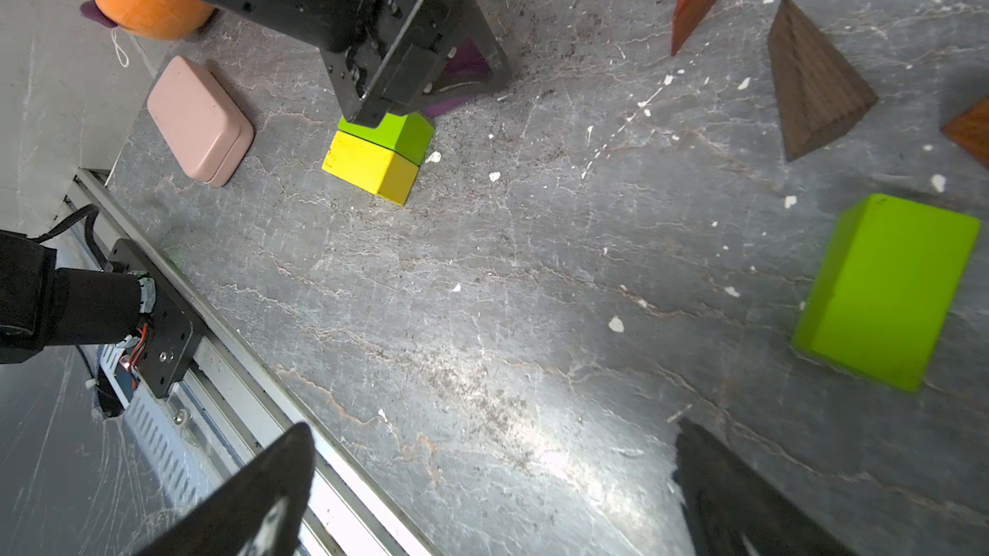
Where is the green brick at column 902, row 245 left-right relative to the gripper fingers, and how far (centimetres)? Right by 14.3 cm.
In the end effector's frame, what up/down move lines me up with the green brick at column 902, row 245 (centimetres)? Up by 2.5 cm.
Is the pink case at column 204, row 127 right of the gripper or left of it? Left.
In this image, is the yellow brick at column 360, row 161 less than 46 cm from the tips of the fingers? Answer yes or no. Yes.
